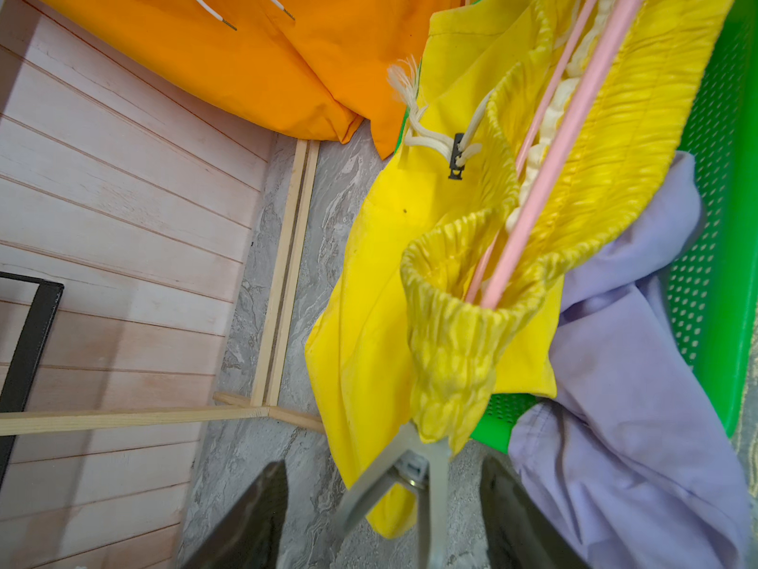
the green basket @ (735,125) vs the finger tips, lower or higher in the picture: higher
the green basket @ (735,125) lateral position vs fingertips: right: 22.1 cm
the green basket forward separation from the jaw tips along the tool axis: 15.9 cm
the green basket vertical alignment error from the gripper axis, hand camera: up: 8.5 cm
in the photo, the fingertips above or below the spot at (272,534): above
